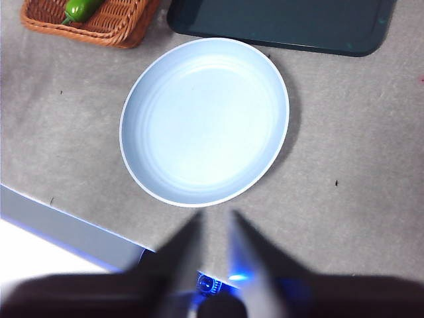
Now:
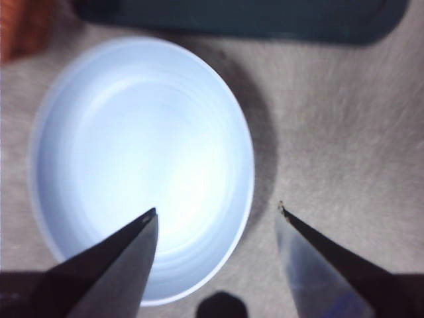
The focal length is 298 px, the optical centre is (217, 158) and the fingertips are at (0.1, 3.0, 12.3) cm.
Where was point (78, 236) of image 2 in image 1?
[145, 167]
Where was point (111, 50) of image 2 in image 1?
[196, 42]
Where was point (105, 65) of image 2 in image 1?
[190, 54]
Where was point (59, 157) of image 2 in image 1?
[141, 114]
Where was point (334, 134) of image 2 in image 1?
[339, 105]
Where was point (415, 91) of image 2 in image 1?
[388, 82]
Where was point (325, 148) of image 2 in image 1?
[333, 114]
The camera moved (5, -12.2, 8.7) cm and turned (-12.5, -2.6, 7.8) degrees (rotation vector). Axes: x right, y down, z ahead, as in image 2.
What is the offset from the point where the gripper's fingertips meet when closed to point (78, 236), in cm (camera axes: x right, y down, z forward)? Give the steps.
Same point in image 1: (145, 167)
Lens distortion: small
Corrected for the turn = (145, 167) rotated by (12.5, 2.6, -7.8) degrees = (156, 111)
Parallax in y = 111 - 236 = -125 px
Pixels from centre = 111 - 158 = -47 px
Depth = (focal length * move down - pixels from centre * move ahead) / parallax = (298 * (-12.2) - (-47) * 8.7) / (-125) = (-3635.6 - (-408.9)) / (-125) = -3226.7 / (-125) = 25.8 cm
Right of the camera = (x - centre x) * depth / focal length = (78 - 217) * 25.8 / 298 = -12.0 cm
Down from the camera = (y - centre y) * depth / focal length = (236 - 158) * 25.8 / 298 = 6.8 cm
From the fingertips = (right, down, depth) - fingertips = (-12.0, 6.8, 25.8) - (0.1, 3.0, 12.3) = (-12.1, 3.8, 13.5) cm
Is that point where the fingertips would close? no
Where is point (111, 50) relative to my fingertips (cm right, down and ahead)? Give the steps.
Same point in image 1: (196, 42)
Lens distortion: small
Corrected for the turn = (196, 42) rotated by (12.5, 2.6, -7.8) degrees = (186, -37)
Parallax in y = -37 - 50 = -87 px
Pixels from centre = -37 - 158 = -195 px
Depth = (focal length * move down - pixels from centre * move ahead) / parallax = (298 * (-12.2) - (-195) * 8.7) / (-87) = (-3635.6 - (-1696.5)) / (-87) = -1939.1 / (-87) = 22.3 cm
Right of the camera ≈ -7.8 cm
Down from the camera ≈ -8.0 cm
From the fingertips = (right, down, depth) - fingertips = (-7.8, -8.0, 22.3) - (0.1, 3.0, 12.3) = (-7.9, -11.0, 10.0) cm
Is that point where the fingertips would close? no
